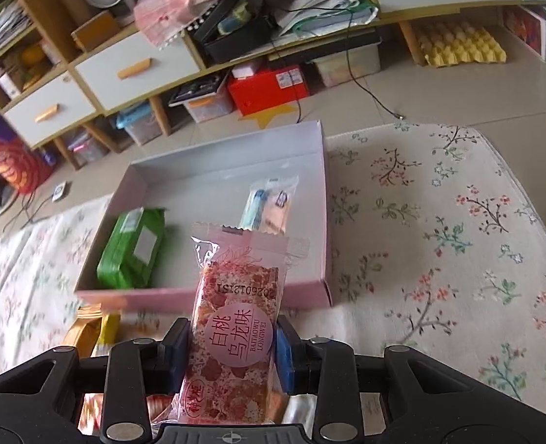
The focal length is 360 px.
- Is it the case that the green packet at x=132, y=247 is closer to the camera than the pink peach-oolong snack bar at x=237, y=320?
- no
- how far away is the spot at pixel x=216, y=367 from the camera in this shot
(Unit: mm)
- 114 millimeters
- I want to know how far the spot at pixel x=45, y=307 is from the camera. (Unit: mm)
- 393 millimeters
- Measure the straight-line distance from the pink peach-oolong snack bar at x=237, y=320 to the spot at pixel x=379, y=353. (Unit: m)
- 0.173 meters
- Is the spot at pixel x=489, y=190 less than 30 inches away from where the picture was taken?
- yes
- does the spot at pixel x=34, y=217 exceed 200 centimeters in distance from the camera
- no
